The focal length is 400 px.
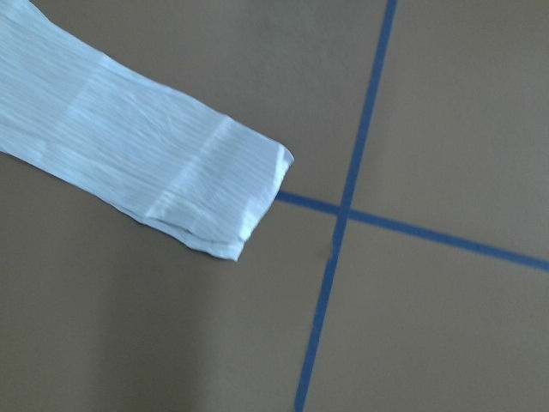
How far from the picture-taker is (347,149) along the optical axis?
380 mm

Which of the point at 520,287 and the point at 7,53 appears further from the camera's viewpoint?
the point at 520,287

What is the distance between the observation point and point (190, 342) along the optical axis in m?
0.355

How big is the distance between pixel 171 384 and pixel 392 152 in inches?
11.62

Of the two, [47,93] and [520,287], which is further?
[520,287]

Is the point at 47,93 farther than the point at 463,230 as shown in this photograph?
No

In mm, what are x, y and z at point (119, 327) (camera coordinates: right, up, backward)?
(-137, -108, -350)

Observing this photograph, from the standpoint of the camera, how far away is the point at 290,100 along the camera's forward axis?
1.242 feet

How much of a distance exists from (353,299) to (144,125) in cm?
25.2

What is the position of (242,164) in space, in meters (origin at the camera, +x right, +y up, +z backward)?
(-0.031, 0.037, -0.368)

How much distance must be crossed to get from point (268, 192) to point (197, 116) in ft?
0.317

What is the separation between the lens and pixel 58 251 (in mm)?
350

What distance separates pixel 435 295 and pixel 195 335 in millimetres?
228

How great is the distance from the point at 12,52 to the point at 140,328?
27.5cm

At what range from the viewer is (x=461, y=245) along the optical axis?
38.4cm

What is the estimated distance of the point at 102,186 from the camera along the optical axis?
35.6 cm

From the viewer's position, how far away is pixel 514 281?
38.6cm

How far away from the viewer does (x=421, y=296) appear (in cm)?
37.7

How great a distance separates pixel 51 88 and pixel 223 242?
0.686ft

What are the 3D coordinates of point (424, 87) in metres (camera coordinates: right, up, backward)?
(0.147, 0.116, -0.392)

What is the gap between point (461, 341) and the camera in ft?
1.239
